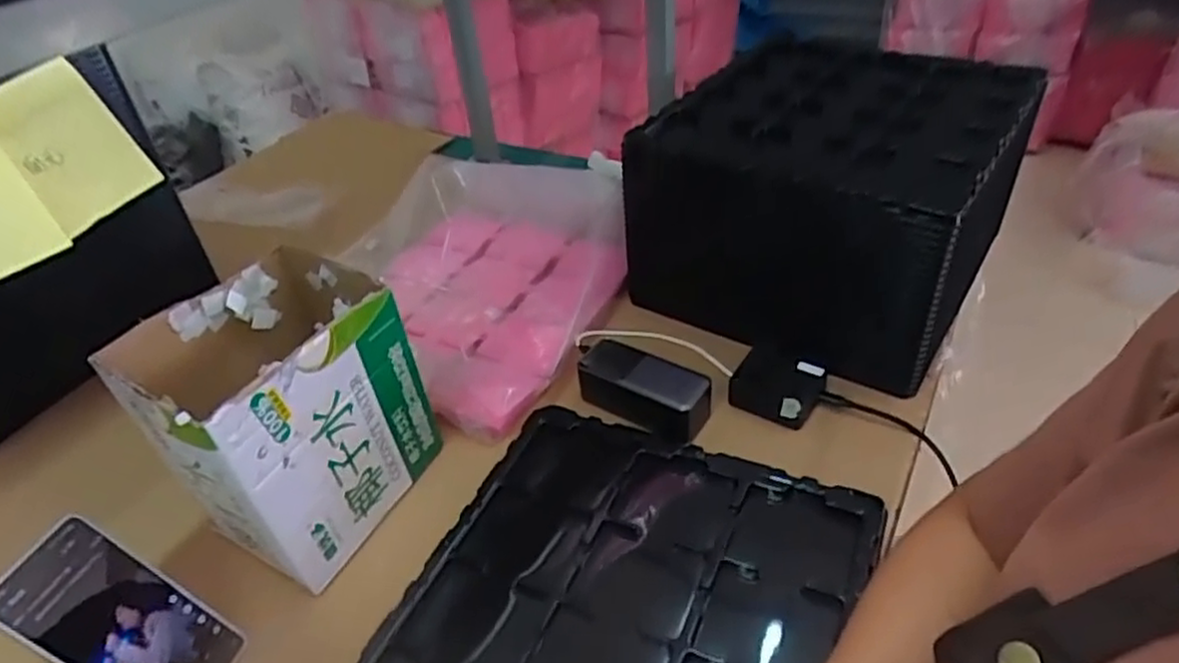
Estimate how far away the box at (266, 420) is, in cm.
61.1
